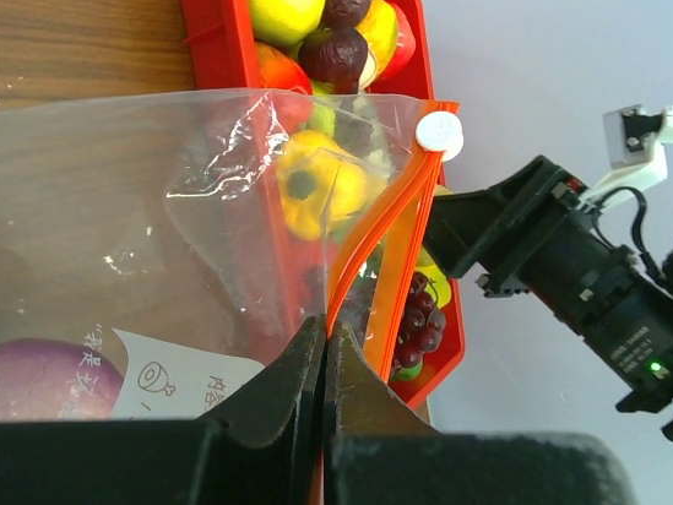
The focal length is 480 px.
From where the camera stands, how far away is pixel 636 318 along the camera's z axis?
10.79 inches

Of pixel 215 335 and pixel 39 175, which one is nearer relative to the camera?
pixel 39 175

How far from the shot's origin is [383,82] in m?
0.557

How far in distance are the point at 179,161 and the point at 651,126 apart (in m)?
0.316

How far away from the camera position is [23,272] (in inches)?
11.15

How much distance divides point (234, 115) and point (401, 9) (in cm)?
28.2

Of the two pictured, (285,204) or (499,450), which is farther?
(285,204)

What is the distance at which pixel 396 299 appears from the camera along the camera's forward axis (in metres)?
0.153

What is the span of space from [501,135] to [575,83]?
0.099 m

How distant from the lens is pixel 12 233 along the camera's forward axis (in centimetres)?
27.9

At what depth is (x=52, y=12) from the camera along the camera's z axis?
29.9 centimetres

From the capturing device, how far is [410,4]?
51.8cm

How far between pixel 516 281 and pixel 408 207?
0.661 ft

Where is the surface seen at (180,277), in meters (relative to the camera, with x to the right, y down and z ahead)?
(-0.115, 0.018, 0.357)

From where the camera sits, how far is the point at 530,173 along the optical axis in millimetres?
294

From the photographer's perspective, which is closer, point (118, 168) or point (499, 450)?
point (499, 450)

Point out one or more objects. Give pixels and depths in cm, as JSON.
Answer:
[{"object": "zipper", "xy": [386, 212], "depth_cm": 14.6}, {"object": "zip-top bag", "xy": [128, 184], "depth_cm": 33.5}, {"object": "red tray", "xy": [206, 23], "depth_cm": 35.1}]

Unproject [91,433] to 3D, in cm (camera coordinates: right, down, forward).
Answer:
(-1.7, 1.2, 3.3)
